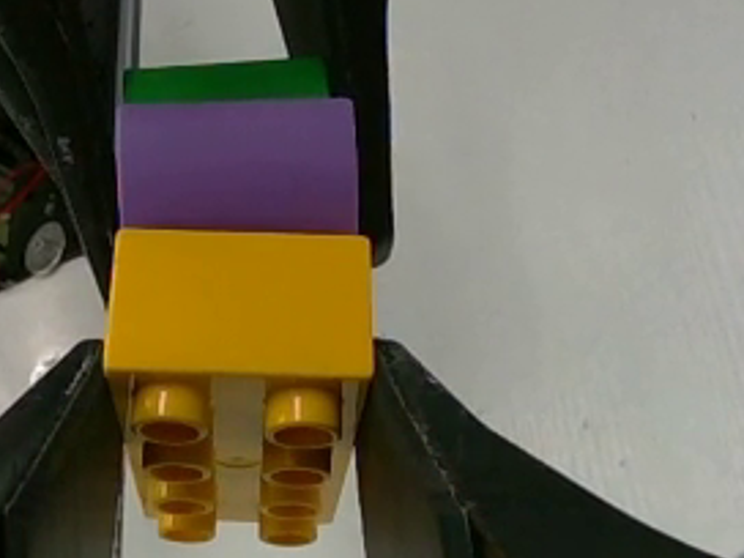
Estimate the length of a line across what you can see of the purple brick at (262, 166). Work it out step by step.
Real span ~ 3.1 cm
Endpoints: (118, 166), (356, 166)
Apparent span = 356 - 118 = 238 px
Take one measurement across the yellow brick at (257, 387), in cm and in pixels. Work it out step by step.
Real span ~ 2.9 cm
Endpoints: (117, 384), (363, 390)
Apparent span = sqrt((363 - 117)**2 + (390 - 384)**2) = 246 px
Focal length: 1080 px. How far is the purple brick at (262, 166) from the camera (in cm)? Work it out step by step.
Depth = focal length * real span / apparent span = 1080 * 3.1 / 238 = 14.1 cm
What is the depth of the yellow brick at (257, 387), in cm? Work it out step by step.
Depth = focal length * real span / apparent span = 1080 * 2.9 / 246 = 12.7 cm
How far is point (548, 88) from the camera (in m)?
0.41
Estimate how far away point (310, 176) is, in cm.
14.1
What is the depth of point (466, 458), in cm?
9.7
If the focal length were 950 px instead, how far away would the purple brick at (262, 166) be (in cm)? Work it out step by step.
Depth = focal length * real span / apparent span = 950 * 3.1 / 238 = 12.4 cm
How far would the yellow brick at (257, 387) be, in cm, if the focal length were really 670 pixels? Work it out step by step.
Depth = focal length * real span / apparent span = 670 * 2.9 / 246 = 7.9 cm
